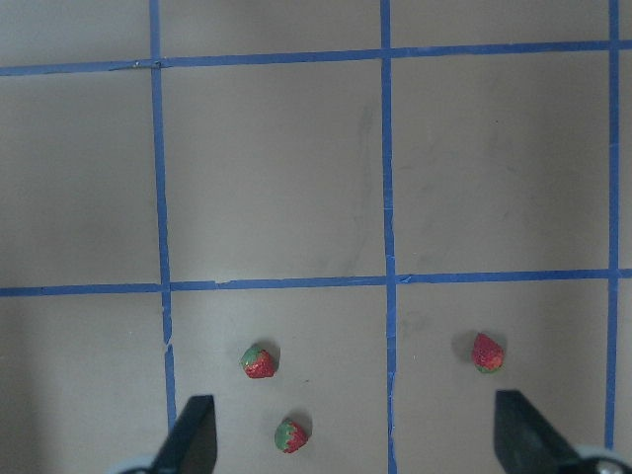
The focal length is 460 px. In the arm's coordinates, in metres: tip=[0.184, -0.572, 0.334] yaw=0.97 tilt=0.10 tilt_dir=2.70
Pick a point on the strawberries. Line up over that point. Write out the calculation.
Strawberries: at (259, 362)
Going straight down, the gripper lands at: (337, 290)
Offset right in the picture ≈ -0.082 m
Offset up in the picture ≈ -0.070 m
Picture right, in the arm's axes = (cos(yaw), sin(yaw)) = (cos(0.97), sin(0.97)) = (0.565, 0.825)
Picture up, in the arm's axes = (-sin(yaw), cos(yaw)) = (-0.825, 0.565)
Move = offset right * picture right + offset up * picture up = -0.082 * (0.565, 0.825) + (-0.070) * (-0.825, 0.565) = (0.011, -0.107) m
New position = tip + move = (0.184, -0.572) + (0.011, -0.107) = (0.195, -0.679) m
Length of the move = sqrt(0.011^2 + (-0.107)^2) = 0.108 m
Lined up to begin with (within 0.02 m)? 0.108 >= 0.02, so no
